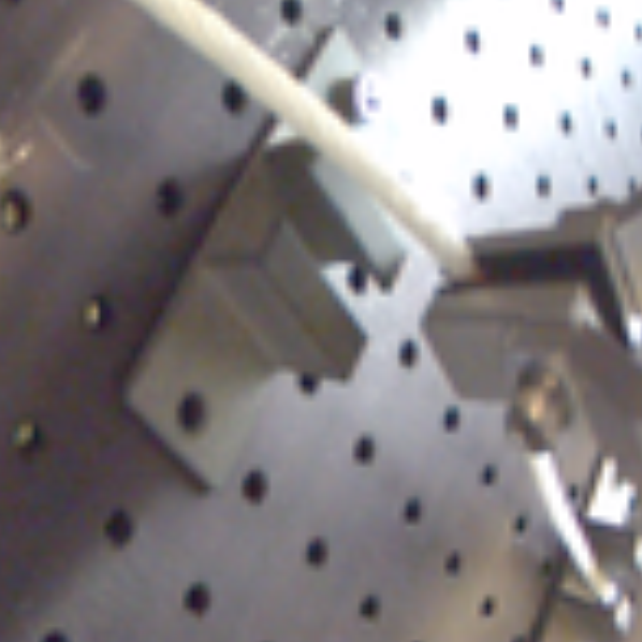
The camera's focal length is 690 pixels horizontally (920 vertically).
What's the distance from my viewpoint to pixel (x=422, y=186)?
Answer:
19.1 cm.
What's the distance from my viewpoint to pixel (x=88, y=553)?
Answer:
13.5 cm.
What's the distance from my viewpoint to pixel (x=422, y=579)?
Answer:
19.7 cm.
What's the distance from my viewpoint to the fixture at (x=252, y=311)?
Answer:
14.6 cm.
